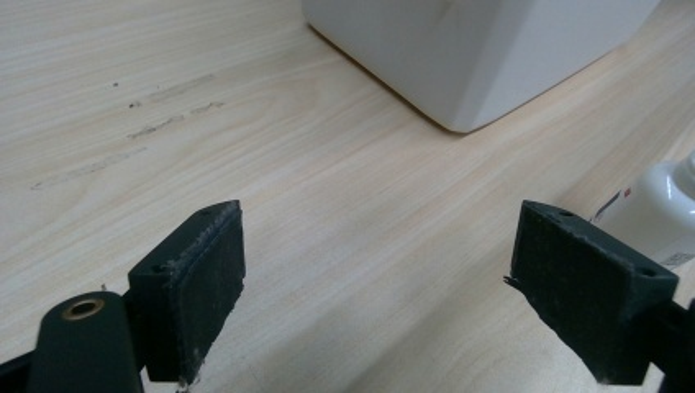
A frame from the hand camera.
[request] Is point (31, 171) set back farther from the camera than point (258, 302)?
[A] Yes
[B] No
[reply] A
[request] In terms of distance from the camera, by what margin does point (227, 30) exceed point (612, 300)?
[A] 39.4 cm
[B] 18.1 cm
[reply] B
[request] Who's closer to the camera, point (382, 197) or point (517, 370)?
[A] point (382, 197)
[B] point (517, 370)
[reply] B
[request] Estimate how far from the lens point (402, 208) is.
[A] 122.2 cm
[B] 32.4 cm
[C] 62.9 cm
[D] 16.6 cm
[reply] D
[request] Report the point-to-point distance between point (517, 370) and point (612, 300).
[A] 7.4 cm
[B] 4.9 cm
[reply] A
[request] Distance, point (31, 171) to point (258, 302)?
[A] 24.3 cm
[B] 12.7 cm
[reply] B
[request] Next, the distance between point (402, 208) and point (227, 30).
[A] 36.9 cm
[B] 18.5 cm
[C] 9.3 cm
[D] 73.5 cm
[reply] B
